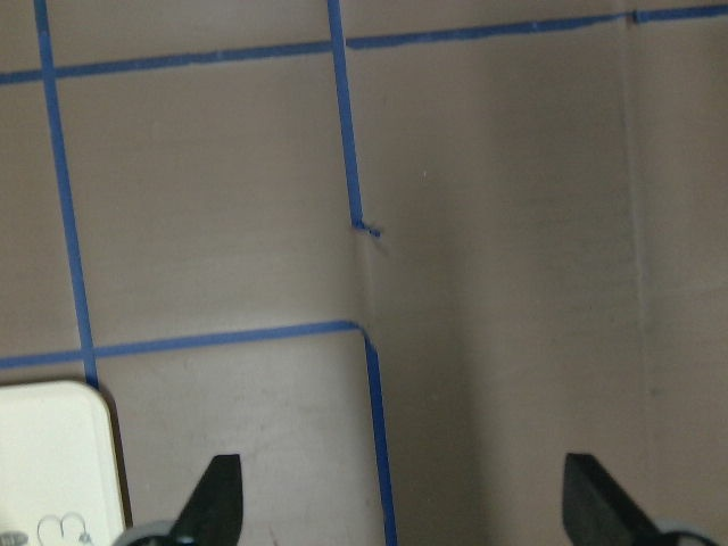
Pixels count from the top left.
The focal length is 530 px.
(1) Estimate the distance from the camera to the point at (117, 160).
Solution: 44.0cm.
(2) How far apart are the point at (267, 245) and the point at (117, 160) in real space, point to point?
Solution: 14.2cm.
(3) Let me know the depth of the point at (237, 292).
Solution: 45.0cm.
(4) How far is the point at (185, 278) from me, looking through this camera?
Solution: 44.8cm.
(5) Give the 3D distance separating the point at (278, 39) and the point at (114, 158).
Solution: 16.9cm.
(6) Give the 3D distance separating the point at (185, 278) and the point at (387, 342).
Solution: 18.1cm.
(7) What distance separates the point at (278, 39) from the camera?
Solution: 43.9cm.
